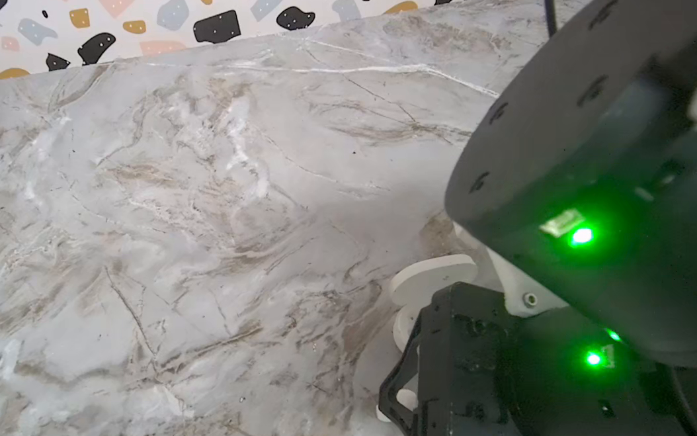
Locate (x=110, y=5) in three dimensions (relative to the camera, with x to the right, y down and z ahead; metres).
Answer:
(-0.272, -0.227, 0.501)

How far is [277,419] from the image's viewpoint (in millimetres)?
278

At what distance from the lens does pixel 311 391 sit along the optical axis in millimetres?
295

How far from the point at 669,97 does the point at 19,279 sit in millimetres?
384

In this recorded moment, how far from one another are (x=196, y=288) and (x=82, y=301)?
0.299 feet

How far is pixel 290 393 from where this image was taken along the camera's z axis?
0.291 metres

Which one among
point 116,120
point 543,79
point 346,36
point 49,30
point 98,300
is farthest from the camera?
point 346,36

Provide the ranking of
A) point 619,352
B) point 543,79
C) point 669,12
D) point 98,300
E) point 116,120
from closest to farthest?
point 669,12
point 543,79
point 619,352
point 98,300
point 116,120

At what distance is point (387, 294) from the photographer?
0.359 m

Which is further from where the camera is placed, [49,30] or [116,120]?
[49,30]

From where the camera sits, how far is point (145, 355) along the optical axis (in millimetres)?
286

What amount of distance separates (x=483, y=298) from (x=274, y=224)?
22.1 cm

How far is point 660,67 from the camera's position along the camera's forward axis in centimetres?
8.9

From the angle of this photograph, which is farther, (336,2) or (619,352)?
(336,2)

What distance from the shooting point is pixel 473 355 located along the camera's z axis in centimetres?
19.0

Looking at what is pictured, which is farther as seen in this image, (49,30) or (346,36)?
(346,36)

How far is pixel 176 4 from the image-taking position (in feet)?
1.756

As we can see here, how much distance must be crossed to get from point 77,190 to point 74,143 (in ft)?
0.214

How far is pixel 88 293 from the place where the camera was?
0.309 m

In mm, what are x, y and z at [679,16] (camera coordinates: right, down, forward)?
(49, -28, 92)

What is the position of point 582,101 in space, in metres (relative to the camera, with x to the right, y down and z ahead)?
(0.041, -0.019, 0.102)

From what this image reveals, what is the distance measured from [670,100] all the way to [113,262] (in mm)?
345

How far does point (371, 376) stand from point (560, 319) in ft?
0.516
